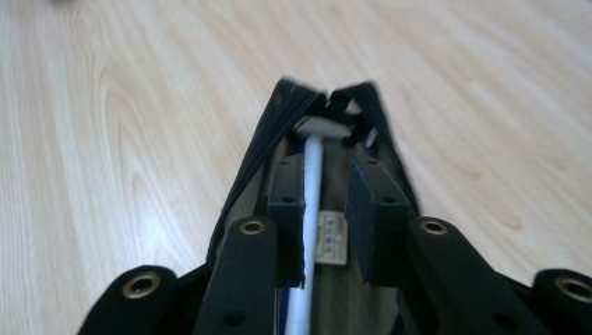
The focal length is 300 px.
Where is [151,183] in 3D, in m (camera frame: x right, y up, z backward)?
(-0.104, -0.012, -0.218)

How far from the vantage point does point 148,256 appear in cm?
19.5

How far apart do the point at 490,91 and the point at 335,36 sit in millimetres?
145

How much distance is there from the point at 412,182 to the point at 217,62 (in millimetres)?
195

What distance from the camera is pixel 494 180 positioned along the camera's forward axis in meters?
0.222

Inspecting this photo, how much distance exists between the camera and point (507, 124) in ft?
0.802

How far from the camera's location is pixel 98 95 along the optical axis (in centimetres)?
25.4

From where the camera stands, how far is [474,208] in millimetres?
211

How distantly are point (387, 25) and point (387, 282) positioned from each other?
0.283 m

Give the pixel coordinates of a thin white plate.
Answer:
(312,210)

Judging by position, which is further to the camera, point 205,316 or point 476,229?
point 476,229

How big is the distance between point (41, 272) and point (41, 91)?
0.515 feet

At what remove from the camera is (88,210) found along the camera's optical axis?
20.9 cm

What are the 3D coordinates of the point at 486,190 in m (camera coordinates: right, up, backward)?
(0.138, -0.017, -0.218)

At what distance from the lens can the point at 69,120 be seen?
243 mm

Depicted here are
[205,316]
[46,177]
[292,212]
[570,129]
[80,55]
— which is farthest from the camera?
[80,55]

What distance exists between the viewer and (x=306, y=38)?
0.287 meters

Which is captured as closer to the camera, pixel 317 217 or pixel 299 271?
pixel 299 271
